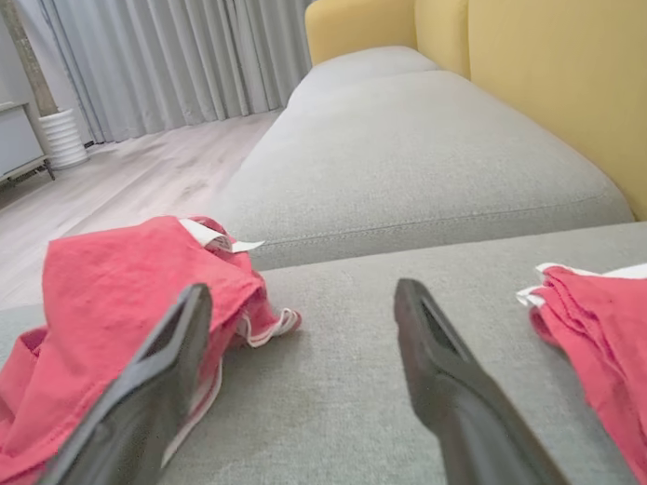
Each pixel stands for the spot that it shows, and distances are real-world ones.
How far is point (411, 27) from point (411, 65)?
37.48 inches

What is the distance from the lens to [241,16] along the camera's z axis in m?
3.291

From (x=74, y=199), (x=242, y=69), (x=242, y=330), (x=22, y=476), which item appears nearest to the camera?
(x=22, y=476)

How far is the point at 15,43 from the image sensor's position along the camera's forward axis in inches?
109.67

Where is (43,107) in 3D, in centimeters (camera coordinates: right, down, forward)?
(-184.3, -89.0, 293.4)

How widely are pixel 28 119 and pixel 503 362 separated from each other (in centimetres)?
307.7

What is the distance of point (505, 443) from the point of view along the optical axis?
7.0 cm

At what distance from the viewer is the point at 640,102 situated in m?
0.539

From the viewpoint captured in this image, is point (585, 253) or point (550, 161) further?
point (550, 161)

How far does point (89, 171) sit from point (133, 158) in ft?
0.903

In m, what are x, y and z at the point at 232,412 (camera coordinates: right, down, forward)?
(-0.049, 0.091, 0.239)

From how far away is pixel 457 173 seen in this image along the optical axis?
58.7 centimetres

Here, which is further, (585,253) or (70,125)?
(70,125)

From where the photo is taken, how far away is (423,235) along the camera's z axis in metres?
0.539

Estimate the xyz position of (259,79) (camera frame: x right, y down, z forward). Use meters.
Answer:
(-0.485, -1.219, 3.466)

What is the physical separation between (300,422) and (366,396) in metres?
0.037

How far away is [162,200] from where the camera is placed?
6.352 ft

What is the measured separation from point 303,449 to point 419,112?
779 mm

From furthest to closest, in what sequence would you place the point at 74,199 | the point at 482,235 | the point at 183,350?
the point at 74,199, the point at 482,235, the point at 183,350

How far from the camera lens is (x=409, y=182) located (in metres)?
0.586

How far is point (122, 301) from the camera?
230 mm

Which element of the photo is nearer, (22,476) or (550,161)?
(22,476)

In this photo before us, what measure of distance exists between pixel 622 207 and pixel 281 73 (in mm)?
3203
